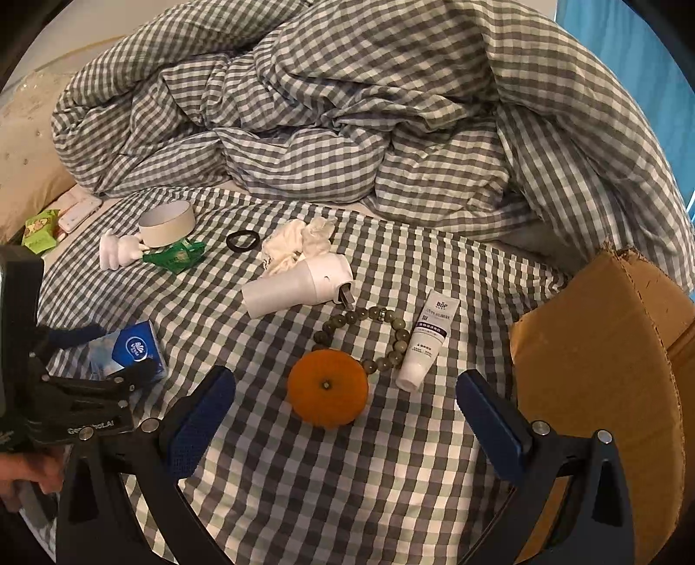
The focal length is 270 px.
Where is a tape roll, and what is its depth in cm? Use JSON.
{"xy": [167, 223], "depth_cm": 27.2}
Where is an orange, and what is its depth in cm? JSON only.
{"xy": [328, 387], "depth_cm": 16.5}
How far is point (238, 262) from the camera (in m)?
0.280
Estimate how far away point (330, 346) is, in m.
0.228
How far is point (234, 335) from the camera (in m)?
0.220
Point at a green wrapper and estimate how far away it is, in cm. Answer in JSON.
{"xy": [176, 257], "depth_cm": 23.8}
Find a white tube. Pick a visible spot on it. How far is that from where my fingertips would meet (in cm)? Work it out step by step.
Where the fingertips would meet: at (349, 366), depth ~ 12.9 cm
White tube: at (428, 339), depth ~ 22.3 cm
Ahead = object depth - fingertip depth = 22.3 - 12.9 = 9.4 cm
Right of the fingertips ~ 6.9 cm
Down from the fingertips ~ 0.5 cm
Total distance = sqrt(ahead**2 + right**2 + down**2) = sqrt(9.4**2 + 6.9**2 + 0.5**2) = 11.7 cm
